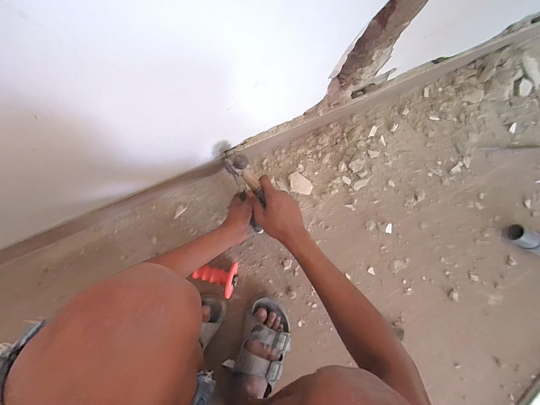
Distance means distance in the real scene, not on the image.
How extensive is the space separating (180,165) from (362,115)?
1.651ft

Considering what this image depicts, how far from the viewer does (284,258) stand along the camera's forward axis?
57.4 cm

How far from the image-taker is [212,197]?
1.879 feet

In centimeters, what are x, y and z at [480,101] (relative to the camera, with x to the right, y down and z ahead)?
(63.8, -30.7, 70.2)

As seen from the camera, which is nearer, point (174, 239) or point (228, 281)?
point (228, 281)

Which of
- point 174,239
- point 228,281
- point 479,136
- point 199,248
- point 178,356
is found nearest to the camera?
point 178,356

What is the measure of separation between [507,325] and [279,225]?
0.737 m

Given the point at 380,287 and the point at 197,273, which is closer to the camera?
the point at 197,273

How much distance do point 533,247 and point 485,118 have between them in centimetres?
39.1

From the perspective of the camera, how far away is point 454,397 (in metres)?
0.593

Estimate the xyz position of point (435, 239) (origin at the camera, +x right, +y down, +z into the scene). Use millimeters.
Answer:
(458, 102, 640)

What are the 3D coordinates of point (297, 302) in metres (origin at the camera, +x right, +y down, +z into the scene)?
(0.067, 0.244, 0.567)

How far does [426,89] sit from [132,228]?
0.897 metres

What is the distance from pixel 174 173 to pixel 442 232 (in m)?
0.710

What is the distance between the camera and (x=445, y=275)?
0.640 m

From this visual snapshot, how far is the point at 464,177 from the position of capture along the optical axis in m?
0.666

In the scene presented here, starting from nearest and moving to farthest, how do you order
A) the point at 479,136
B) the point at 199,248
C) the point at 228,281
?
1. the point at 199,248
2. the point at 228,281
3. the point at 479,136

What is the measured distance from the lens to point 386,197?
63.5cm

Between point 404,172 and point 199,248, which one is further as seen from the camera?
point 404,172

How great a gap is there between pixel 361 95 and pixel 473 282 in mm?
600

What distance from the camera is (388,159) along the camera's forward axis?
0.648 metres

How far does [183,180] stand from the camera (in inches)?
22.21

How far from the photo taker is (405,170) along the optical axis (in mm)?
657
